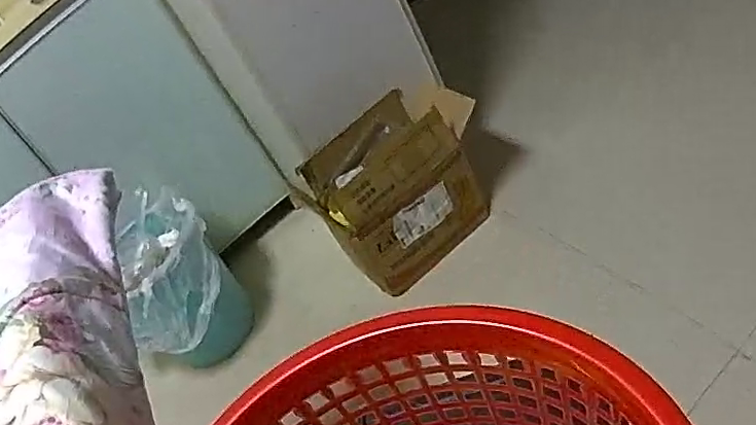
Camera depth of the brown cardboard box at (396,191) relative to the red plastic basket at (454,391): farther.
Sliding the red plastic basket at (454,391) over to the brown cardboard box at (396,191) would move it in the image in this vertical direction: up.
